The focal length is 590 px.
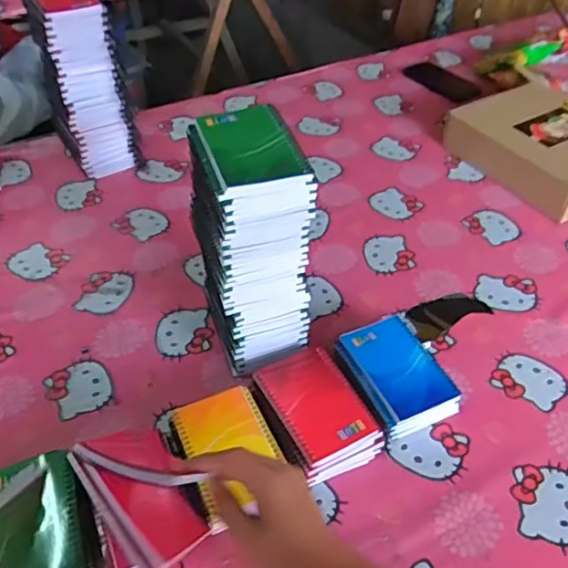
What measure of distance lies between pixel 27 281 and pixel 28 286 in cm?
1.1

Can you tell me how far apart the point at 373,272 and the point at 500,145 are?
0.337m

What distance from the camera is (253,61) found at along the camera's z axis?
2.524 m

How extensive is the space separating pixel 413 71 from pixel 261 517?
1156 mm

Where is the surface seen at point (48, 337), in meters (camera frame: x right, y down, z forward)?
(-0.307, 0.070, 0.771)

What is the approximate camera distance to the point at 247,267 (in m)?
0.591

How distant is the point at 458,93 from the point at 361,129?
0.261m

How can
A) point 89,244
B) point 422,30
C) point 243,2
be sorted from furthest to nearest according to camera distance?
point 243,2 > point 422,30 > point 89,244

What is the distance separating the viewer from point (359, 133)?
113.9 cm

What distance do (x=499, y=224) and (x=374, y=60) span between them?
25.29 inches

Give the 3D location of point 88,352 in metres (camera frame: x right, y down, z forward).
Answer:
(-0.249, 0.086, 0.748)

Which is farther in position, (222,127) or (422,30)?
(422,30)

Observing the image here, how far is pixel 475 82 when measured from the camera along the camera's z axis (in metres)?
1.256

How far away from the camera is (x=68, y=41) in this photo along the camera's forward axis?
0.886m

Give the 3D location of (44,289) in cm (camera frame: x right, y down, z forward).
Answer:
(-34.1, 0.8, 84.0)

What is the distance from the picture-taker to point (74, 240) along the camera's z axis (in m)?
0.913

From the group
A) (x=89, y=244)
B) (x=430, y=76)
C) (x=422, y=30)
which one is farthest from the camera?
(x=422, y=30)

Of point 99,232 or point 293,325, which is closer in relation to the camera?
point 293,325

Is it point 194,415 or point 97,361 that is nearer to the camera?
point 194,415

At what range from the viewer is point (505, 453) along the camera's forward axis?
0.645 m

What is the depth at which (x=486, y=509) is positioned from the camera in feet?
1.963

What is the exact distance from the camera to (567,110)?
1050mm

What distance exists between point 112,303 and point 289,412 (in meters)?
0.319
